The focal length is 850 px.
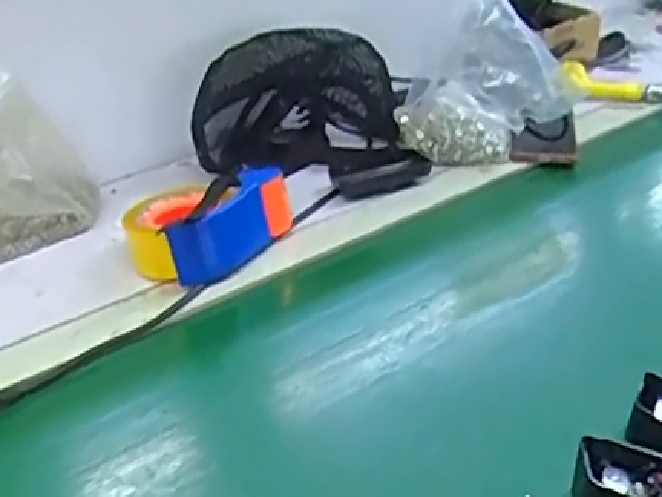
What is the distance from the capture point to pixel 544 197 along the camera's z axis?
3.182 feet

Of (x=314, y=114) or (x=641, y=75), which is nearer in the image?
(x=314, y=114)

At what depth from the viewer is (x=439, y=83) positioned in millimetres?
990

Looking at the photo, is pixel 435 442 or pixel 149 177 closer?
pixel 435 442

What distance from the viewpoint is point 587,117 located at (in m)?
1.19

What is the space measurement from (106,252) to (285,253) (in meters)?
0.18

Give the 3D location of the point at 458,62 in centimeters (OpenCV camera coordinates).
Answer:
(14.5, -21.1, 96.5)

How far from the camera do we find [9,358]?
731mm

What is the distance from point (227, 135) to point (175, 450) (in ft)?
1.49

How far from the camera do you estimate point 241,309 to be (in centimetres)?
85.8

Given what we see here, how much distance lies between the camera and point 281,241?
843 millimetres

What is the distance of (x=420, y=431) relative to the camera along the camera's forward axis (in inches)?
31.96

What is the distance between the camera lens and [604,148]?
1169mm

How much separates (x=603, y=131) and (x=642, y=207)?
0.12 meters

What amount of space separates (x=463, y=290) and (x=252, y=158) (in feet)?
0.96

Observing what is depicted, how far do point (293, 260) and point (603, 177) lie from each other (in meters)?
0.59

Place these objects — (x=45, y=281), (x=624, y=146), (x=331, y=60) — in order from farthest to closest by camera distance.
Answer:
(x=624, y=146), (x=331, y=60), (x=45, y=281)

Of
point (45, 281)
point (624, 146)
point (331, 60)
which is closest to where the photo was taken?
point (45, 281)

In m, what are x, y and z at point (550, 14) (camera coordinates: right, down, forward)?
(0.314, -0.333, 1.208)

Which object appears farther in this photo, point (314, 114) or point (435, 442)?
point (314, 114)

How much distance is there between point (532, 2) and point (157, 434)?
86.4 cm

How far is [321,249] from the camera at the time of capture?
85.4 cm

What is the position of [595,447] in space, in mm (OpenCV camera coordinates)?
(174, 131, 555)
